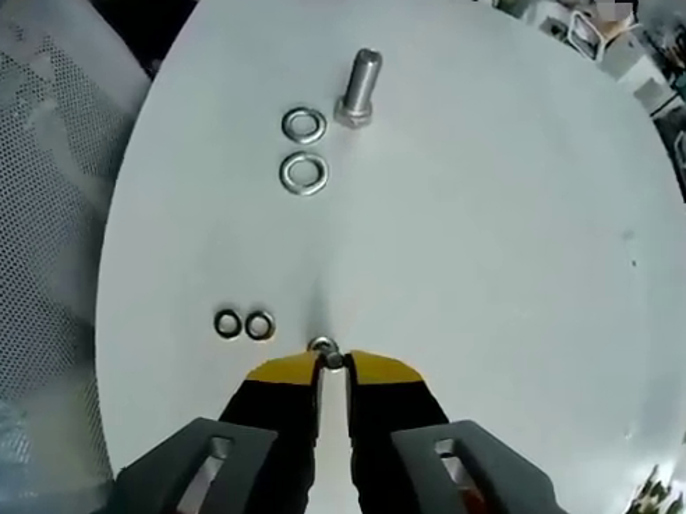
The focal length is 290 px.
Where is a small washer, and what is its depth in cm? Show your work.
Location: (299, 113)
Opposite edges: (282, 125), (325, 125)
Apparent span = 325 − 282 = 43 px
Actual span ≈ 3.4 cm
Distance from the camera = focal length × actual span / apparent span = 290 × 3.4 / 43 = 22.9 cm
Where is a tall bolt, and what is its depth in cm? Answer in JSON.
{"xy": [354, 106], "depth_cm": 21.4}
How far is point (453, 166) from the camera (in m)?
0.23
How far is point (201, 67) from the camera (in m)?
0.24
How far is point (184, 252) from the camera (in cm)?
18.4
